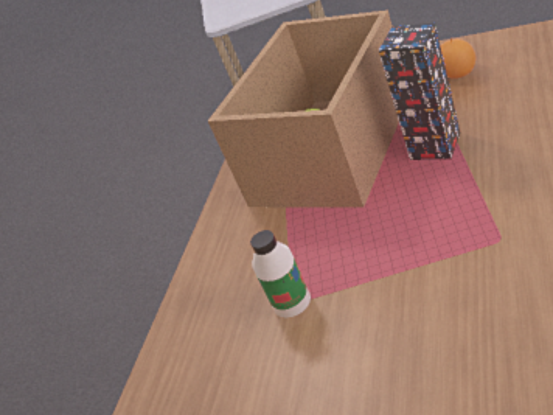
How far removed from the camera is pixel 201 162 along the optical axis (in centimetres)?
266.0

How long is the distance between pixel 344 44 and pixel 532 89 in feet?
1.088

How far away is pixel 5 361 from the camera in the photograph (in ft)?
7.141

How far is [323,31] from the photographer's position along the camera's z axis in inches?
46.27

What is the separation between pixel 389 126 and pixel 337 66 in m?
0.175

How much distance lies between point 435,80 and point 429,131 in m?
0.085

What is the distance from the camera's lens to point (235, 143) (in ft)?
3.375

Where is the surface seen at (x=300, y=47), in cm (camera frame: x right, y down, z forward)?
(4.2, -28.7, 121.8)

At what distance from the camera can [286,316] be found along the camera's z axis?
0.908 m

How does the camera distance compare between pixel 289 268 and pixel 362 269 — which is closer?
pixel 289 268

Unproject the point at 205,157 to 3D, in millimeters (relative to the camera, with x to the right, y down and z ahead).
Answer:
(-269, -191, 2675)

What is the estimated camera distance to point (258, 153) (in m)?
1.024

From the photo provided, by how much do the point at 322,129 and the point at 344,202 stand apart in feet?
0.447

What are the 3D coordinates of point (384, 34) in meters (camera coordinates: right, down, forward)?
(0.175, -0.281, 1.095)

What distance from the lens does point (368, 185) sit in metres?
1.036

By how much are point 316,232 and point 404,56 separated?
11.21 inches

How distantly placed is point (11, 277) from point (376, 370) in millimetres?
1976

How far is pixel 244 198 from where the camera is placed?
1.106 m

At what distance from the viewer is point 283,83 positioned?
1188 millimetres
